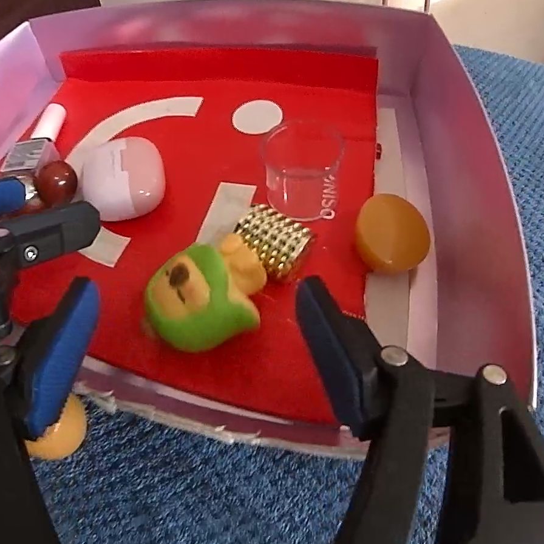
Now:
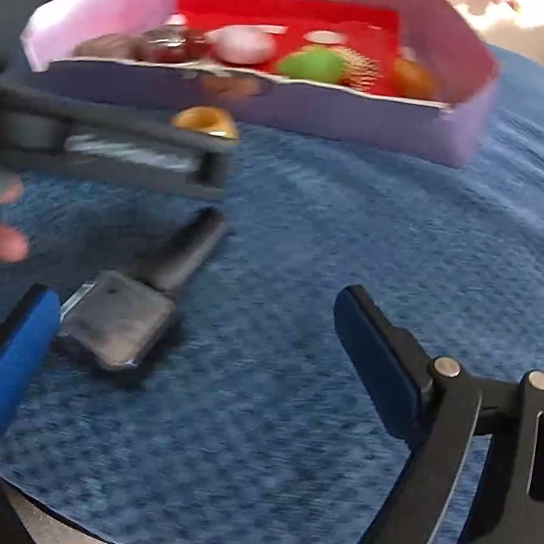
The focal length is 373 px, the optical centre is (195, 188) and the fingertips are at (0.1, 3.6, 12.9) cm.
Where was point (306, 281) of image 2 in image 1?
out of view
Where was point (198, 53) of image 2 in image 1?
[64, 198]
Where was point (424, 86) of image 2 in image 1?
[399, 270]
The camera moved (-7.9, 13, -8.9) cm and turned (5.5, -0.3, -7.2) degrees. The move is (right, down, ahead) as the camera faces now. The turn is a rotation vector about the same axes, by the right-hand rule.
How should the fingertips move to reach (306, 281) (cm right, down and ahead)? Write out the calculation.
Match in image 1: out of view, so can't triangulate
Estimated depth: about 14.0 cm
Right of the camera: about 4.4 cm
Down from the camera: about 3.7 cm
Offset = (right, down, depth) - fingertips = (4.4, 3.7, 14.0) - (0.1, 3.6, 12.9) = (4.3, 0.1, 1.1) cm
Between the fingers? maybe
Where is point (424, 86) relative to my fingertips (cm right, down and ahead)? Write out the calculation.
Match in image 1: (399, 270)
Lens distortion: too large to triangulate
Estimated depth: about 22.6 cm
Right of the camera: about 16.5 cm
Down from the camera: about -7.4 cm
Offset = (right, down, depth) - fingertips = (16.5, -7.4, 22.6) - (0.1, 3.6, 12.9) = (16.4, -11.0, 9.7) cm
Between the fingers? no
